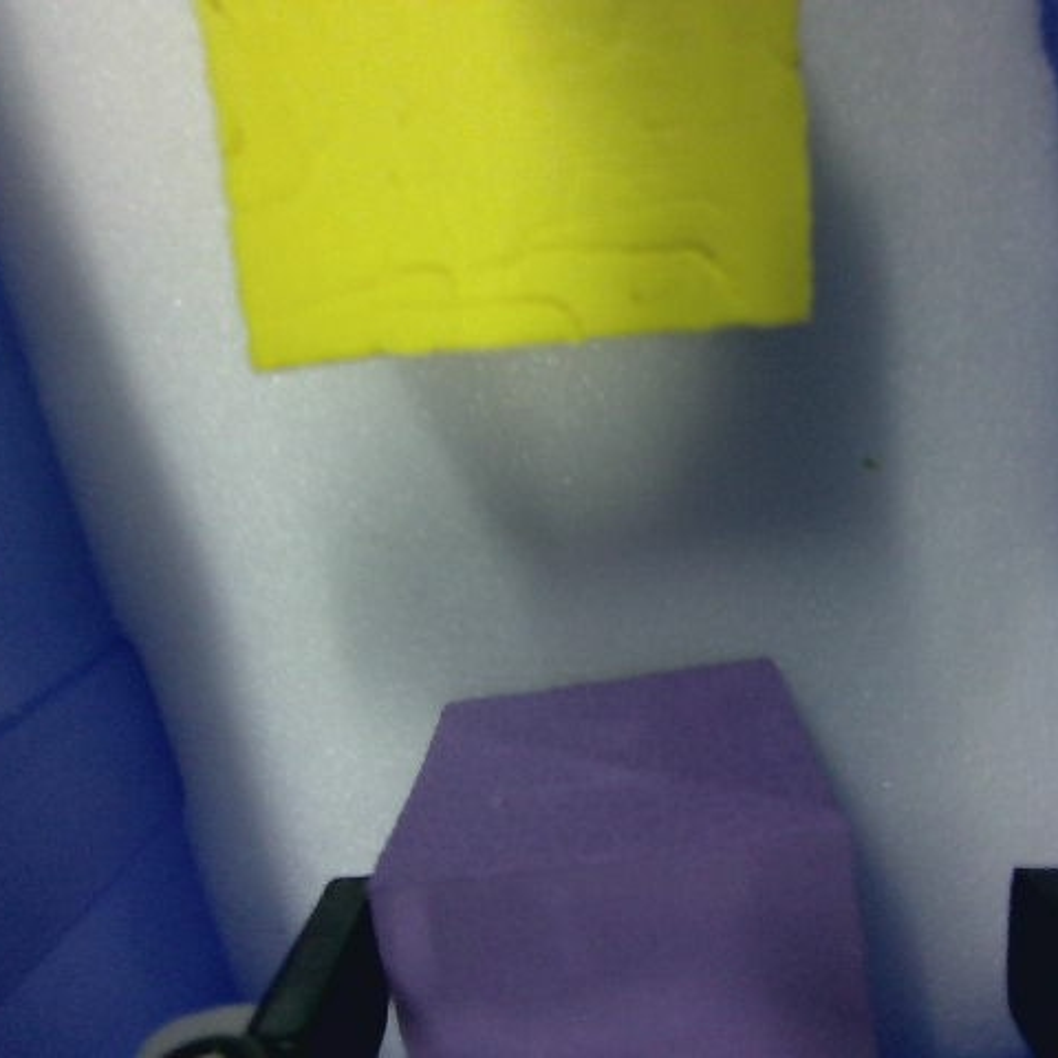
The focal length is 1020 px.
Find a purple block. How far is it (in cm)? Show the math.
Pixel: (627, 882)
Edge pixels: (375, 908), (853, 854)
Span in the image = √((853 − 375)² + (908 − 854)²) = 481 px
Actual span ≈ 5.8 cm
Distance from the camera = focal length × actual span / span in the image = 1020 × 5.8 / 481 = 12.3 cm
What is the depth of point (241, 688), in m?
0.18
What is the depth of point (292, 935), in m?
0.19
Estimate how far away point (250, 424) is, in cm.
17.1
